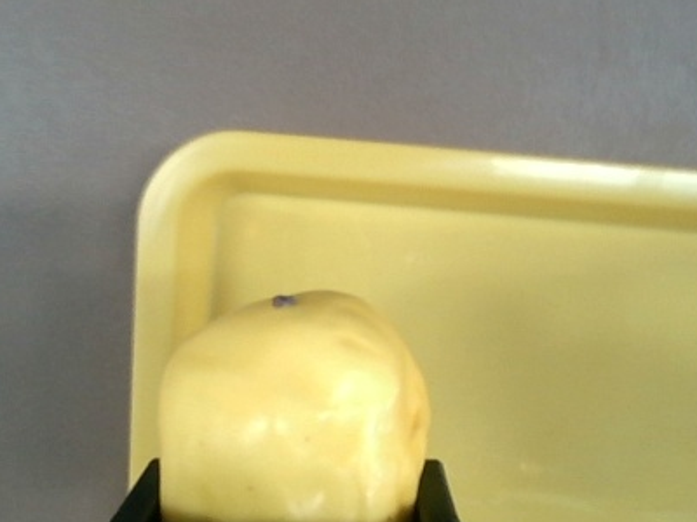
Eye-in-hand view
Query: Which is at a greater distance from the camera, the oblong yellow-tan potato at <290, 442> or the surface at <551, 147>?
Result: surface at <551, 147>
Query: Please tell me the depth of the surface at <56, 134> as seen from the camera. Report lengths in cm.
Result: 28.1
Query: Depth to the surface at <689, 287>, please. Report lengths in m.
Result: 0.282
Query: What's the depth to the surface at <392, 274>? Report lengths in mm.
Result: 289
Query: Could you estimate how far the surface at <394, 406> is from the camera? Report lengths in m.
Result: 0.130
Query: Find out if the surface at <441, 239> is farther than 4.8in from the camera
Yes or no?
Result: yes
